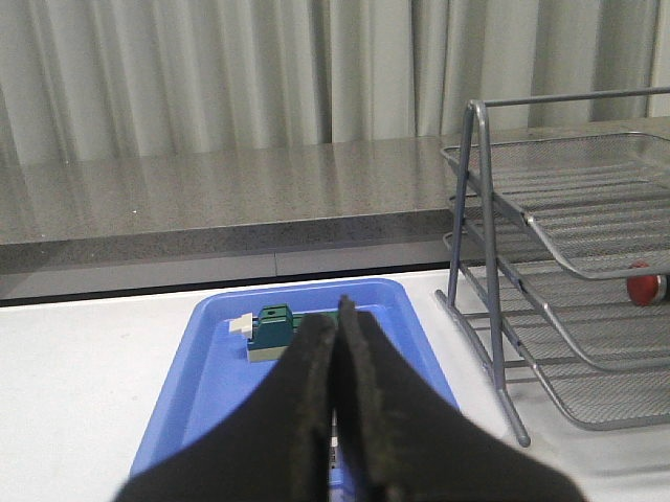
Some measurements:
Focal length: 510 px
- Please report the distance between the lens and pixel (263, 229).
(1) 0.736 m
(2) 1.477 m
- (1) 0.736 m
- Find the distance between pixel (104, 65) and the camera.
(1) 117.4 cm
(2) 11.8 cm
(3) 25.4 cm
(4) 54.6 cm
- (1) 117.4 cm
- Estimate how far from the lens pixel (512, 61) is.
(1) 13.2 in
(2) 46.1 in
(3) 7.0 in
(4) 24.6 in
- (2) 46.1 in
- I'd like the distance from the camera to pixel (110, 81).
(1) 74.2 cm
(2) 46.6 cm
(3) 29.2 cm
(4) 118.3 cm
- (4) 118.3 cm
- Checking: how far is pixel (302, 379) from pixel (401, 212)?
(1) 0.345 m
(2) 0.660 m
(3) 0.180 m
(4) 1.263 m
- (2) 0.660 m
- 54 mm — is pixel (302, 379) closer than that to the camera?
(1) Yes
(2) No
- (2) No
